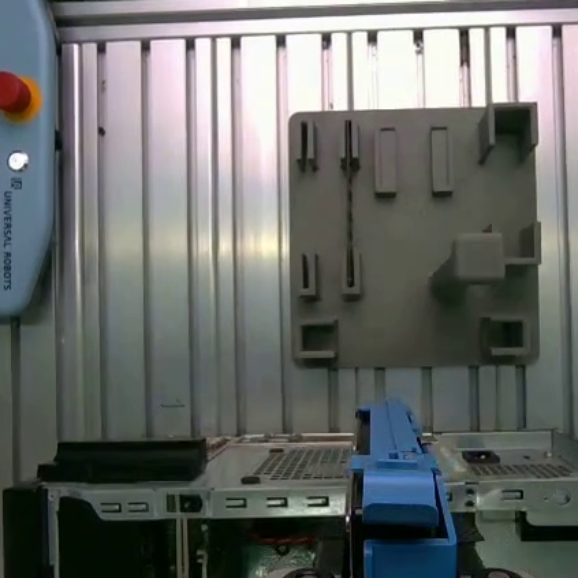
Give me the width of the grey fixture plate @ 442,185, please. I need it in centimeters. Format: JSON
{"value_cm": 20.1}
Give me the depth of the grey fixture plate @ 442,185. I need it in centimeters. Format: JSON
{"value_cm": 44.4}
